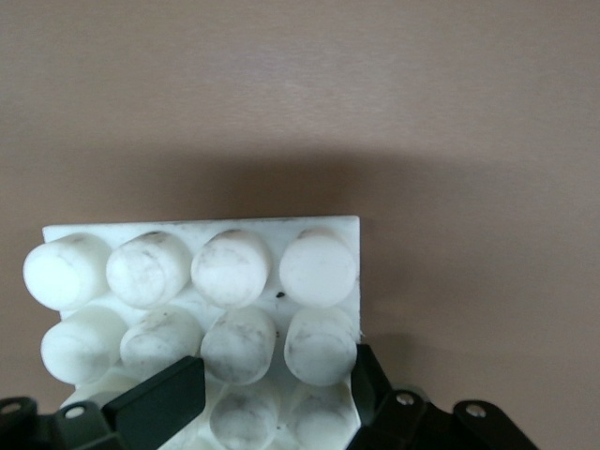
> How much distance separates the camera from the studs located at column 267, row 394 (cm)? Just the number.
15.3
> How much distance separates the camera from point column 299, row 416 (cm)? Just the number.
14.7
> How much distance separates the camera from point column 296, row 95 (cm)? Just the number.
13.7
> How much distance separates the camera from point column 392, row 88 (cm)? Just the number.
13.4
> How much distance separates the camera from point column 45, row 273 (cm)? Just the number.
13.3
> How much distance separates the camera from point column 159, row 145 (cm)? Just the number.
14.3
